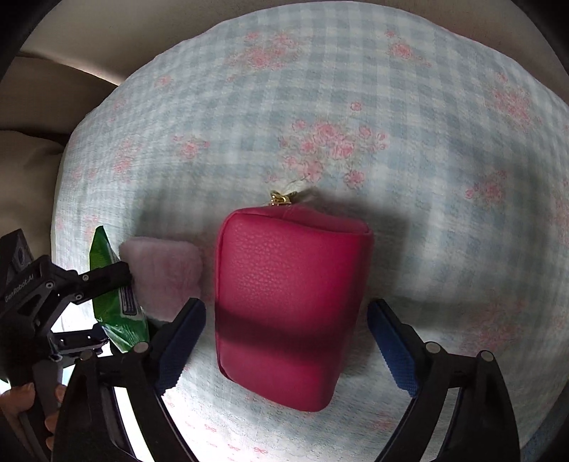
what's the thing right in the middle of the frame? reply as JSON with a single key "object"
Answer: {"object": "dark pink pouch"}
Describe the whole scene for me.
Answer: A dark pink pouch with a small gold-coloured metal piece at its top lies on pale blue and white checked fabric with pink flowers. To its left are a fuzzy pale pink item and a shiny green packet, partly hidden by a black gripper. Black gripper fingers reach in from the bottom of the view, and part of a hand shows at the lower left edge.
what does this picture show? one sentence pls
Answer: A black gripper reaching toward a dark pink pouch on checked floral fabric, with a fuzzy pink item and a green packet next to it.
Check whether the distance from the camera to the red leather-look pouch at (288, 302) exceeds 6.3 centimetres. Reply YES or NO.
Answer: YES
